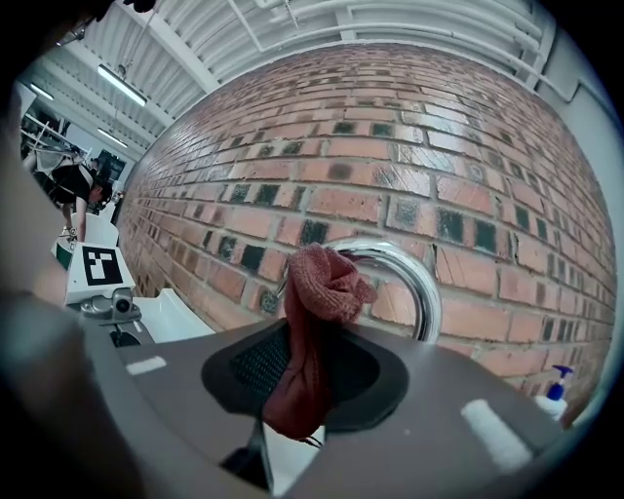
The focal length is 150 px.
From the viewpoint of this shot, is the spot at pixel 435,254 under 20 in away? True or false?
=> True.
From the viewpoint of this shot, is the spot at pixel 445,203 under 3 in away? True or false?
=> False.
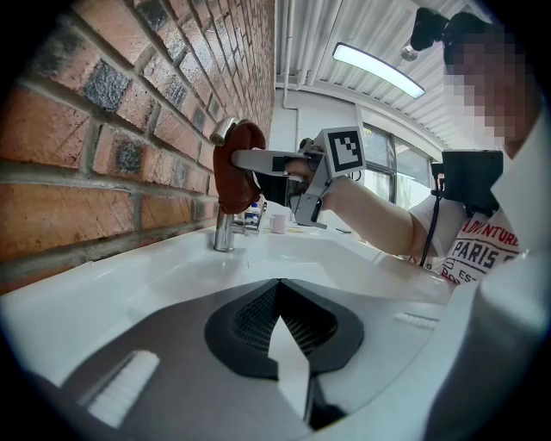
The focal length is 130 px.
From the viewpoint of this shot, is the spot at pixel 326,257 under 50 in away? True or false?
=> True.
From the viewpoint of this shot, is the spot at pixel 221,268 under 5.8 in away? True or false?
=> False.
